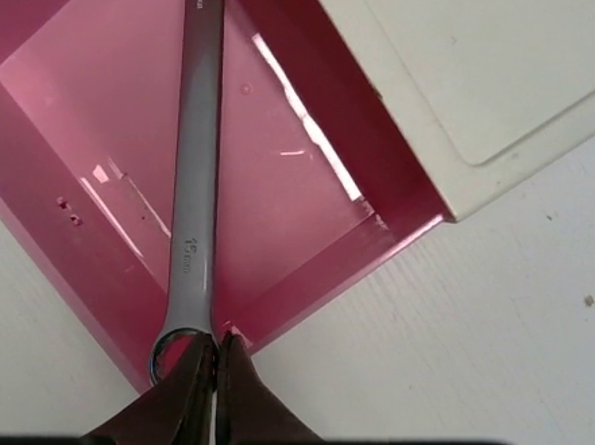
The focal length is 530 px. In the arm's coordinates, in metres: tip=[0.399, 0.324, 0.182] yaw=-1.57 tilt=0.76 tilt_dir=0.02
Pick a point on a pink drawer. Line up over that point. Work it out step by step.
Pink drawer: at (35, 64)
Spot straight below the gripper: (231, 300)
Gap right in the picture ≈ -0.081 m
Gap up in the picture ≈ 0.098 m
Picture right, in the arm's axes = (cos(yaw), sin(yaw)) = (cos(-1.57), sin(-1.57)) = (0.001, -1.000)
Picture up, in the arm's axes = (-sin(yaw), cos(yaw)) = (1.000, 0.001)
Move = gap right × picture right + gap up × picture up = -0.081 × (0.001, -1.000) + 0.098 × (1.000, 0.001) = (0.098, 0.081) m
Target = tip + move = (0.399, 0.324) + (0.098, 0.081) = (0.497, 0.405) m
Distance to move = √(0.098² + 0.081²) = 0.127 m
Lined up to begin with (within 0.02 m)? 0.127 ≥ 0.02, so no
